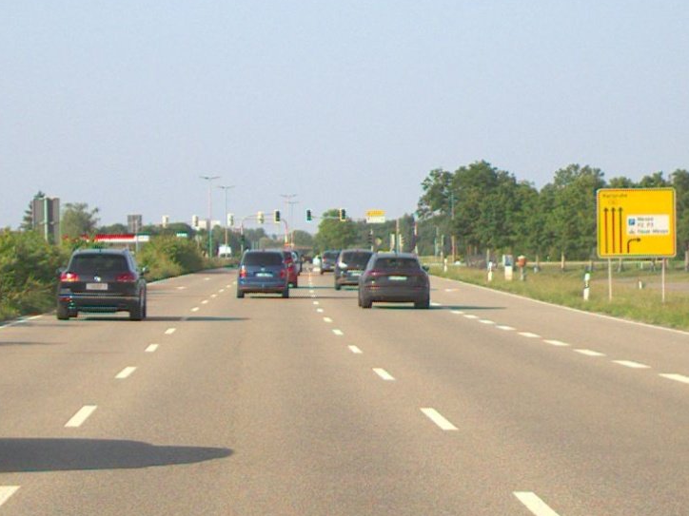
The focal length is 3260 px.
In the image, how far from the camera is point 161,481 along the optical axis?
2230 cm

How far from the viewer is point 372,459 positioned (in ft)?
82.1

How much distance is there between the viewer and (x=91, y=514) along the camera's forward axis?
19.3 meters

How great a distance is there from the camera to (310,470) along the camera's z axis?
23.6 meters

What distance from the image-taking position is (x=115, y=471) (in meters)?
23.4

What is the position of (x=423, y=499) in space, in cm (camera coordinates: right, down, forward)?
(51, 153, 2072)

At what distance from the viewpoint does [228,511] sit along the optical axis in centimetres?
1964

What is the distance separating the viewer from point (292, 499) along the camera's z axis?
20598 millimetres

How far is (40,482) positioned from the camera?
2191 cm

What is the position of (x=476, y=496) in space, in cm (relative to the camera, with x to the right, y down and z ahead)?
(85, 154, 2109)

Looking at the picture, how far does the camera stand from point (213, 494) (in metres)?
21.1
